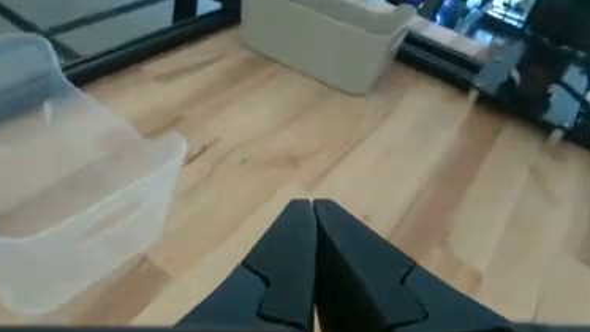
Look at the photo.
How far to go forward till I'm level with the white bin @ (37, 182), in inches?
11 inches
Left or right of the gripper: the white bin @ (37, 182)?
left
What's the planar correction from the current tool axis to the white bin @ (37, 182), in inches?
left 8 inches, down 5 inches
